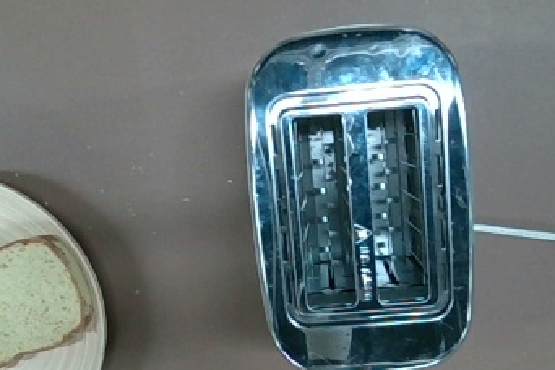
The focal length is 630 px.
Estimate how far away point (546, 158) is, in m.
0.604
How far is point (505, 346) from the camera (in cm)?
64.0
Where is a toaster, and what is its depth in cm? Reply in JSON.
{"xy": [362, 202], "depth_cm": 44.6}
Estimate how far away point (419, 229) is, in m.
0.502
